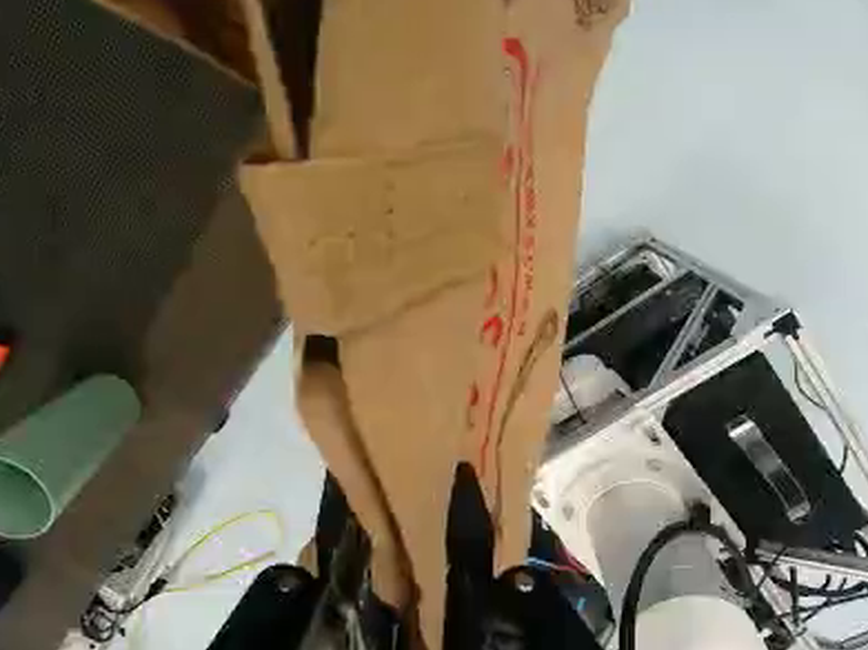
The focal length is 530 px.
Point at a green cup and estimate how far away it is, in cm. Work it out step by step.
Location: (78, 424)
Endpoints: (25, 417), (75, 494)
Span in pixels = sqrt((75 - 25)^2 + (494 - 417)^2) = 92 px
Actual span: about 8.3 cm
Depth = focal length * actual span / span in pixels = 530 * 8.3 / 92 = 47.8 cm
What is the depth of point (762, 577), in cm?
65.2
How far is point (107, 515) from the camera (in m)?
0.671
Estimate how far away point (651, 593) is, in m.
0.512
